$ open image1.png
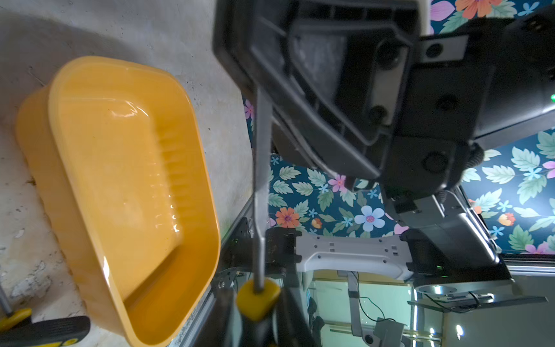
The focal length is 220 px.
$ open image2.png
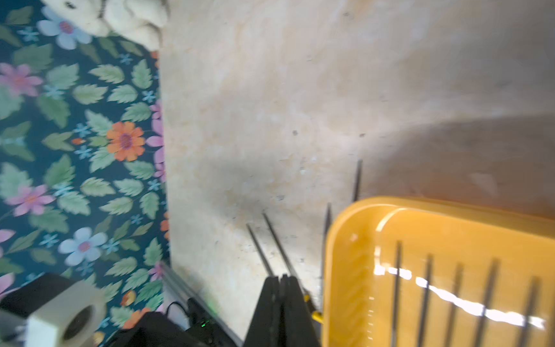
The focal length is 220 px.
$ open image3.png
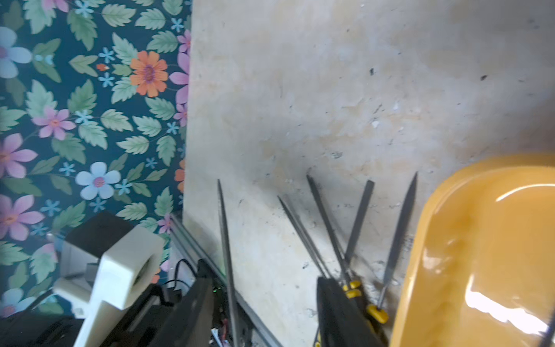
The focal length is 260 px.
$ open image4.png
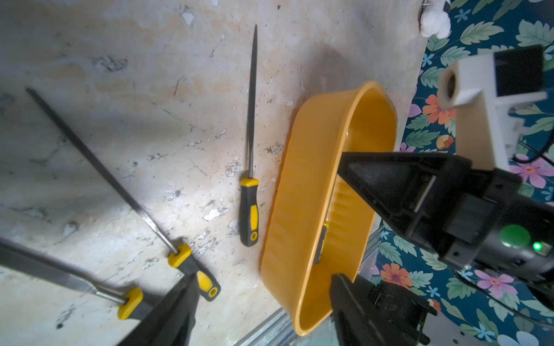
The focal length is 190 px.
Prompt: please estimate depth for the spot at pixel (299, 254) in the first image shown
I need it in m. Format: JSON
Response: {"estimate_m": 0.399}

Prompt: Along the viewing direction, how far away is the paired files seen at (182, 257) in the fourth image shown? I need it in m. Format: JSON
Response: {"estimate_m": 0.142}

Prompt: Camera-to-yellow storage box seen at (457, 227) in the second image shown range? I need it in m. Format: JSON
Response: {"estimate_m": 0.168}

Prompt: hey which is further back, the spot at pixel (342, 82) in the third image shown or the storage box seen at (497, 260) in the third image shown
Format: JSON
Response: {"estimate": "spot at pixel (342, 82) in the third image shown"}

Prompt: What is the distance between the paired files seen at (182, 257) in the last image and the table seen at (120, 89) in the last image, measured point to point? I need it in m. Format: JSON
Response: {"estimate_m": 0.109}

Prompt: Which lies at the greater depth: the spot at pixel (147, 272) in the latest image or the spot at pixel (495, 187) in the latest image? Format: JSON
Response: {"estimate": "spot at pixel (147, 272) in the latest image"}

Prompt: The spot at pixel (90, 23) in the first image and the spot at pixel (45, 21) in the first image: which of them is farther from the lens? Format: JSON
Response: {"estimate": "spot at pixel (90, 23) in the first image"}

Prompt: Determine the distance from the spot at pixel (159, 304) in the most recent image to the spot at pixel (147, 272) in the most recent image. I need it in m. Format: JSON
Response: {"estimate_m": 0.082}

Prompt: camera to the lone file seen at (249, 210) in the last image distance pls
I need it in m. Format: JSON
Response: {"estimate_m": 0.175}

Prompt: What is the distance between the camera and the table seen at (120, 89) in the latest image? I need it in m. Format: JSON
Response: {"estimate_m": 0.106}

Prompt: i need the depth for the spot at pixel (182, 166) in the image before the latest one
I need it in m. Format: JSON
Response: {"estimate_m": 0.704}

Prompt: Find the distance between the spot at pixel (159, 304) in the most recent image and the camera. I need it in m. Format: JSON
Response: {"estimate_m": 0.073}

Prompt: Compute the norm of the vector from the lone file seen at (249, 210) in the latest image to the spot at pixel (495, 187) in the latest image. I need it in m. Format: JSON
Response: {"estimate_m": 0.164}

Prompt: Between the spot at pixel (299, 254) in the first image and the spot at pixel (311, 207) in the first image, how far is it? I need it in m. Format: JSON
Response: {"estimate_m": 0.358}

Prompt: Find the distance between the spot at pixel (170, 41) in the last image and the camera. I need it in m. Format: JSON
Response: {"estimate_m": 0.117}

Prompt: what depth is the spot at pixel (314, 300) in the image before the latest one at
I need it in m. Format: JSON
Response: {"estimate_m": 0.323}

